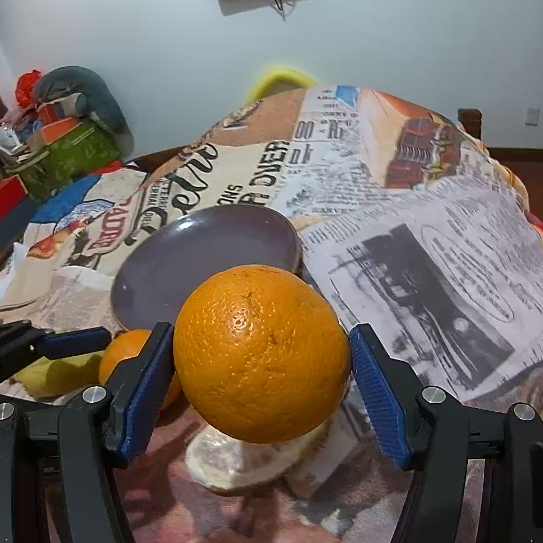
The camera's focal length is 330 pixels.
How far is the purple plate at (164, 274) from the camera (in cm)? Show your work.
Physical span ≈ 20.0 cm
Opposite edges: (109, 295), (292, 225)
Span in the image = √((292 − 109)² + (295 − 225)²) = 196 px
Distance = focal length × physical span ÷ span in the image = 330 × 20.0 ÷ 196 = 33.7 cm
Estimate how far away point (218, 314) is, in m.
0.105
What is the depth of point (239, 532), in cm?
12.9
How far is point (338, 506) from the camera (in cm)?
13.7
